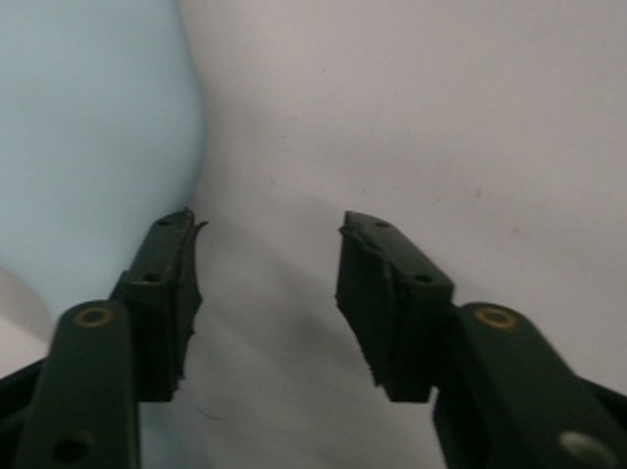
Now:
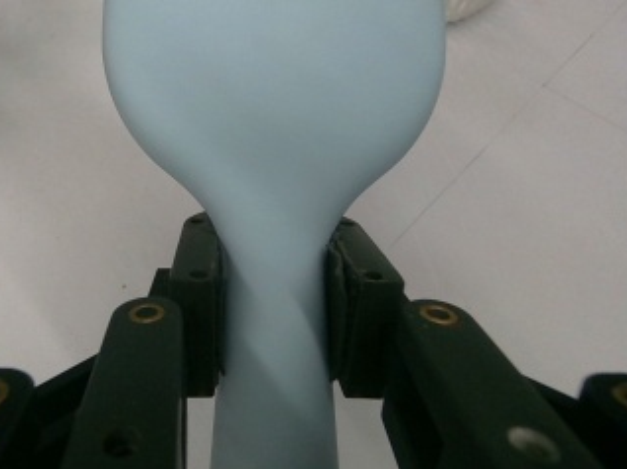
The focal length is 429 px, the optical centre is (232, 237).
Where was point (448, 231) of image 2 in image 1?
out of view
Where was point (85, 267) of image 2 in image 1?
out of view
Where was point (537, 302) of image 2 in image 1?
out of view
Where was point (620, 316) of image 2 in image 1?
out of view
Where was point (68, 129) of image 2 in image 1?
out of view
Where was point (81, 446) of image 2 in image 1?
on the gripper
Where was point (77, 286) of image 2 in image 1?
out of view
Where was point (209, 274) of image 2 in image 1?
on the gripper
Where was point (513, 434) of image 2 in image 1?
on the gripper
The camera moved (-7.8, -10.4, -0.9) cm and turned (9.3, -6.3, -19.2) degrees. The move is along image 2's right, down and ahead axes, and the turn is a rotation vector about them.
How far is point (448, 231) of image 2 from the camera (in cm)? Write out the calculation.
In image 1: out of view, so can't triangulate
Depth: about 19.5 cm
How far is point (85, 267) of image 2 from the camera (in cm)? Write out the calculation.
In image 1: out of view, so can't triangulate
Depth: about 19.4 cm
